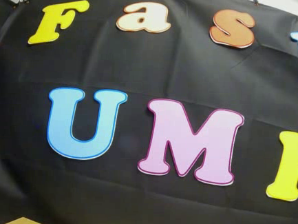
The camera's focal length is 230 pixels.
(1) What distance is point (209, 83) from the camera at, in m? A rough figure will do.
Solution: 0.81 m
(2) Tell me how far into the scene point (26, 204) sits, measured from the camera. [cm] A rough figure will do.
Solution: 83 cm
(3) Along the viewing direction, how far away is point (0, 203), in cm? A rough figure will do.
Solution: 83 cm
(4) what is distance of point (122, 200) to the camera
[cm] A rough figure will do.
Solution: 74 cm
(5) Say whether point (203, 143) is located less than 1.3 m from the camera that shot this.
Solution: Yes
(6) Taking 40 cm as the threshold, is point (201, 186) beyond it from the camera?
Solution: Yes
